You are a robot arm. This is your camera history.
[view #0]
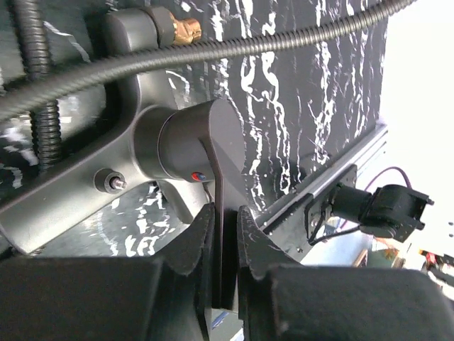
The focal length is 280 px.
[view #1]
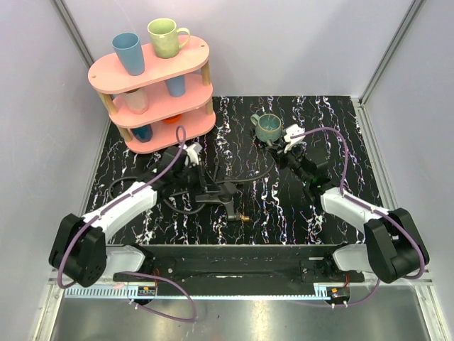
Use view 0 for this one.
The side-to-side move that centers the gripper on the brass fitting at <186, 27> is 3.2cm left.
